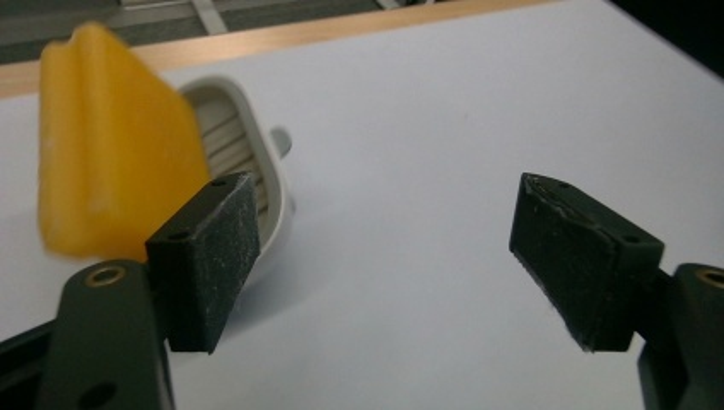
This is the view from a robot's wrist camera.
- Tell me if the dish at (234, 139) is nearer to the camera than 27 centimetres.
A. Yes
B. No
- A
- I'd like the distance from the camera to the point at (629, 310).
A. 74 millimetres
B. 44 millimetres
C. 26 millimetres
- A
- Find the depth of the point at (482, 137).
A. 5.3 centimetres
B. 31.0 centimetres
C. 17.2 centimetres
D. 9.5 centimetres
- B
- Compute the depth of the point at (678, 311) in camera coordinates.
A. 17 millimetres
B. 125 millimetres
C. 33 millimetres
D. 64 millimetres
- D
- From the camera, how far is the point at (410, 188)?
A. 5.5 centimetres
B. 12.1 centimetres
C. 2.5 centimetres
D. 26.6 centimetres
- D
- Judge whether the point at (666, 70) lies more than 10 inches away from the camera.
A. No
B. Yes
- B
